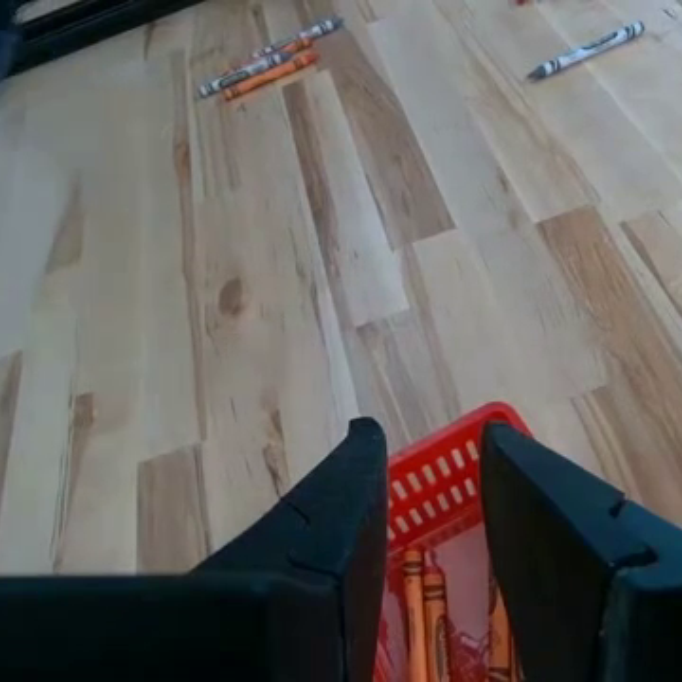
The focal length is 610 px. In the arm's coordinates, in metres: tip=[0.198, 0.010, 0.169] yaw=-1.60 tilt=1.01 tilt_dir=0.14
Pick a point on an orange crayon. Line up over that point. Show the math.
Orange crayon: at (415, 614)
Going straight down, the gripper lands at: (525, 635)
Gap right in the picture ≈ -0.044 m
Gap up in the picture ≈ 0.009 m
Picture right, in the arm's axes = (cos(yaw), sin(yaw)) = (cos(-1.60), sin(-1.60)) = (-0.029, -1.000)
Picture up, in the arm's axes = (-sin(yaw), cos(yaw)) = (1.000, -0.029)
Move = gap right × picture right + gap up × picture up = -0.044 × (-0.029, -1.000) + 0.009 × (1.000, -0.029) = (0.010, 0.044) m
Target = tip + move = (0.198, 0.010) + (0.010, 0.044) = (0.208, 0.054) m
Length of the move = √(0.010² + 0.044²) = 0.045 m
Lined up before the move (within 0.02 m)? 0.045 ≥ 0.02, so no
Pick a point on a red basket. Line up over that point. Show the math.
Red basket: at (436, 520)
Going straight down, the gripper lands at: (525, 635)
Gap right in the picture ≈ -0.032 m
Gap up in the picture ≈ 0.047 m
Picture right, in the arm's axes = (cos(yaw), sin(yaw)) = (cos(-1.60), sin(-1.60)) = (-0.029, -1.000)
Picture up, in the arm's axes = (-sin(yaw), cos(yaw)) = (1.000, -0.029)
Move = gap right × picture right + gap up × picture up = -0.032 × (-0.029, -1.000) + 0.047 × (1.000, -0.029) = (0.048, 0.031) m
Target = tip + move = (0.198, 0.010) + (0.048, 0.031) = (0.246, 0.041) m
Length of the move = √(0.048² + 0.031²) = 0.057 m
Lined up before the move (within 0.02 m)? 0.057 ≥ 0.02, so no
